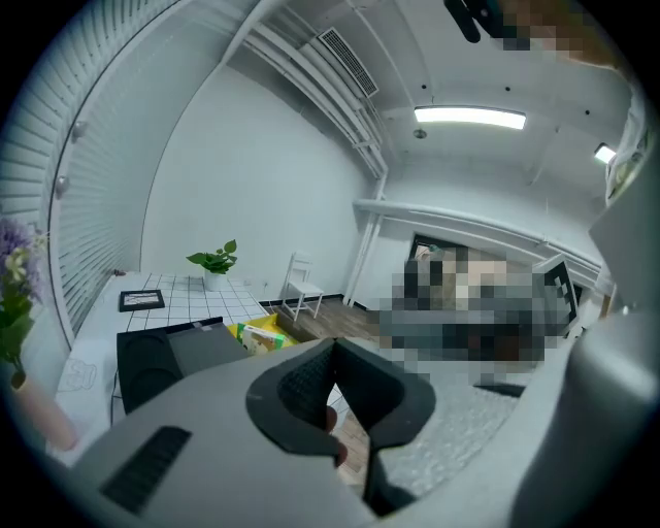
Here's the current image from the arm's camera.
Guess how far the spot at (x=239, y=296) is from the lens.
0.64 metres.
Given 4 metres, is the spot at (x=357, y=168) nearer the camera than that?
Yes.
Say the depth of the spot at (x=330, y=304).
2.94 metres.
